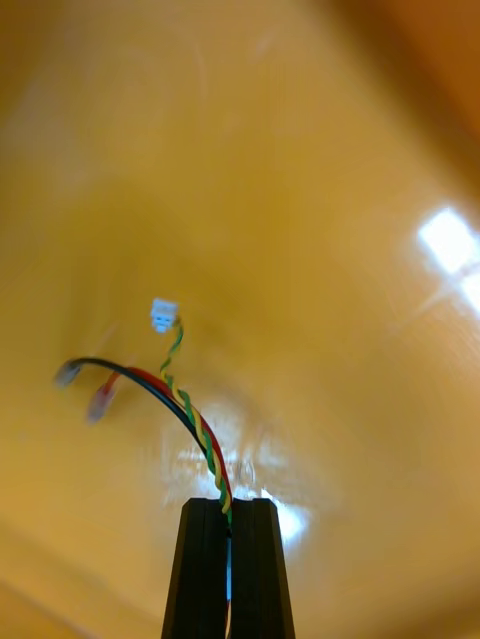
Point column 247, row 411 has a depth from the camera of 0.143 m.
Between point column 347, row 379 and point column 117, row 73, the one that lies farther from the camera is point column 347, row 379.
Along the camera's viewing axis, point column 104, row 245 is 0.122 m out.
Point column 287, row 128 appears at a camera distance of 0.105 m.
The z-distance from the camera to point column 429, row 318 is 0.124 m.
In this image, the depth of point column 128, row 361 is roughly 0.138 m.
